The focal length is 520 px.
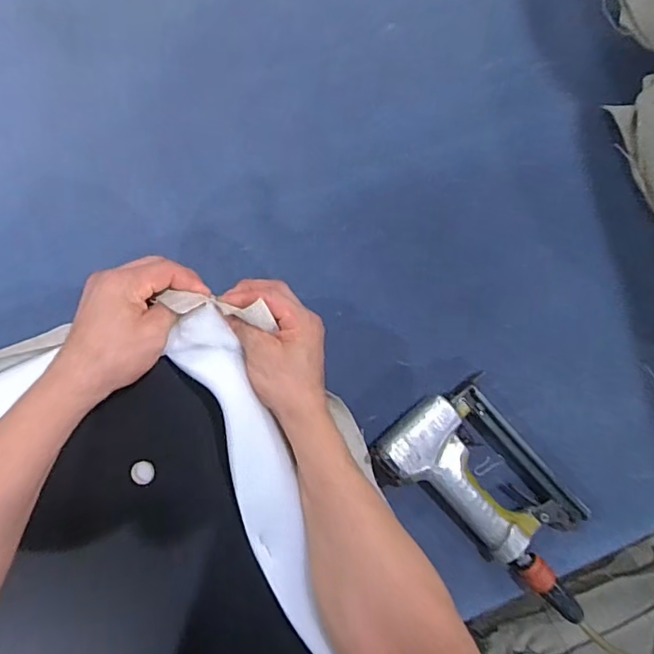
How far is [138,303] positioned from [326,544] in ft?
0.826

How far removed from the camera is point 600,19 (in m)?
0.618

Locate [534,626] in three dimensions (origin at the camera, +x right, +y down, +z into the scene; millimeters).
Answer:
(342, 494, 862)

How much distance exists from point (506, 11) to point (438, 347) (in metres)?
0.403

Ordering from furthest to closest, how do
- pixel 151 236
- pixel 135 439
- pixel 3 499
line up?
pixel 151 236 > pixel 135 439 > pixel 3 499

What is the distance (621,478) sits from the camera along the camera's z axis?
0.546 meters

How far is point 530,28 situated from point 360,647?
66.9cm

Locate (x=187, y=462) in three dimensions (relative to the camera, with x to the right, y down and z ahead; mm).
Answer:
(-126, 123, 473)

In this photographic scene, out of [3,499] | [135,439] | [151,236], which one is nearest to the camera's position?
[3,499]

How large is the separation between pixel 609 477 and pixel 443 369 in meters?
0.204

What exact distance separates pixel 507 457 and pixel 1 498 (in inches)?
17.68

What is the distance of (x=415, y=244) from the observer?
589 mm

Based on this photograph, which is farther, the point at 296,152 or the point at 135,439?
the point at 296,152

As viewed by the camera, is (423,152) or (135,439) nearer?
(135,439)

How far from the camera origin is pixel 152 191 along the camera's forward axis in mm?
581

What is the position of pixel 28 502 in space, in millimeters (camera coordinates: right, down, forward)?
(-221, 130, 386)

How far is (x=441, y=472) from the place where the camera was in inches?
20.35

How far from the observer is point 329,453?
0.449 metres

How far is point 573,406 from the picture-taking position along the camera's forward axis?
56.2cm

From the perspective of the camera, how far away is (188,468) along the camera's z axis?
18.63 inches

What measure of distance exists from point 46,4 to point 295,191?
365mm

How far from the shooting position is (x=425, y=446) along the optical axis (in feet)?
1.658

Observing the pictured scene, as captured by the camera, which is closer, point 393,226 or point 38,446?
point 38,446
